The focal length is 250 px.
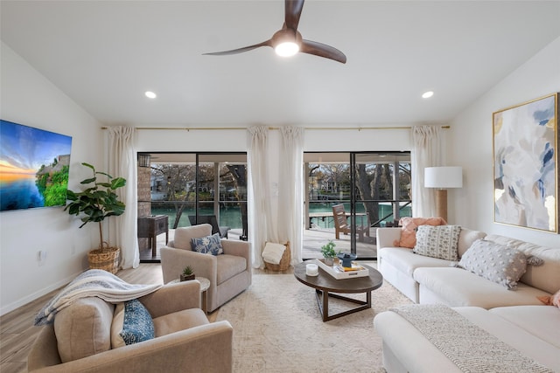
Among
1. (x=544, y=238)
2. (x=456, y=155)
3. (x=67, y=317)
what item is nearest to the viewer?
(x=67, y=317)

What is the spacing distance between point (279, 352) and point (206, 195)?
3.17m

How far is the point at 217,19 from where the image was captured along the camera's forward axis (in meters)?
2.46

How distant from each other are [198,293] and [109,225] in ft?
11.0

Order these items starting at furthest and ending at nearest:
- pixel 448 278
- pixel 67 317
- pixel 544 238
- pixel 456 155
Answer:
pixel 456 155 → pixel 544 238 → pixel 448 278 → pixel 67 317

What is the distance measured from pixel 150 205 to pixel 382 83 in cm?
441

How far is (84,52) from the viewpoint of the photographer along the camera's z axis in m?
2.85

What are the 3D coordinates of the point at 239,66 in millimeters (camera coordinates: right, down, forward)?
(-505, -1486, 3082)

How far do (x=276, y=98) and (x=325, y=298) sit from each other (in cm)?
279

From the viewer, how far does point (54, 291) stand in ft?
11.2

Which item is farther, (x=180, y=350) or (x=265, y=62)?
(x=265, y=62)

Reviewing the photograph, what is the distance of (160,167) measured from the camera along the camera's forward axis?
4.69m

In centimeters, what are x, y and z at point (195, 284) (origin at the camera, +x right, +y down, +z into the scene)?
(-67, 77, 196)

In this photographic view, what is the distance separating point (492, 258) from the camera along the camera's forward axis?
7.91ft

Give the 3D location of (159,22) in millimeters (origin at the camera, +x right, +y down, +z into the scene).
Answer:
(-1204, -1647, 2488)

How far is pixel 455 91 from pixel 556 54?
100 cm

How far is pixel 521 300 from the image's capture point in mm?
2051

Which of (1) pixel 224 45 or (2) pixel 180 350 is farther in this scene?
(1) pixel 224 45

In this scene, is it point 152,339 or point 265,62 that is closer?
point 152,339

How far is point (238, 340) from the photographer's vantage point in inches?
90.6

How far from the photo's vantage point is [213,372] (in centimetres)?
138

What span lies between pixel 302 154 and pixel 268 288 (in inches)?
90.0

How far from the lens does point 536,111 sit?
2.92m
